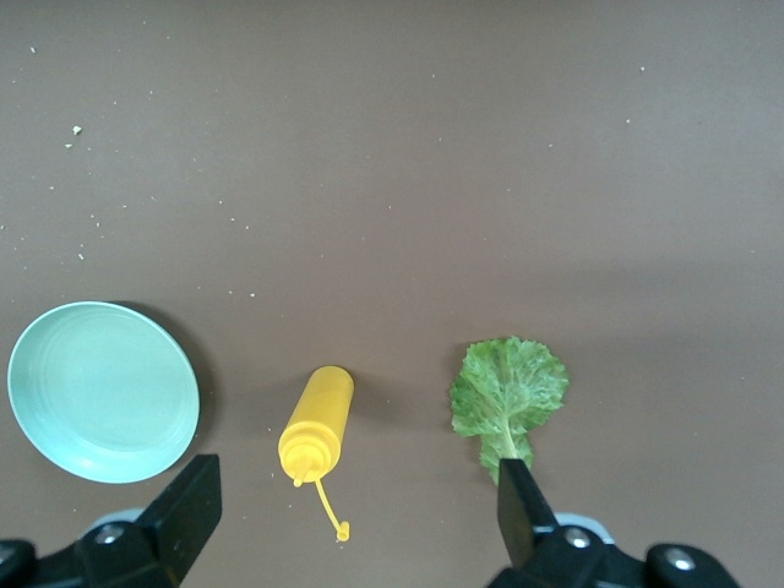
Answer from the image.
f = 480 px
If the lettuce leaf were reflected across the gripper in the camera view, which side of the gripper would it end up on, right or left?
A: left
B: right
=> A
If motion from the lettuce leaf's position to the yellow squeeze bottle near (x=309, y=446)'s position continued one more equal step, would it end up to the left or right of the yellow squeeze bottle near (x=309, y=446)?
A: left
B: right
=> A
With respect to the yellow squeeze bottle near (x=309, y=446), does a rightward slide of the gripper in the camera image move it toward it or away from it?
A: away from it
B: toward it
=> A
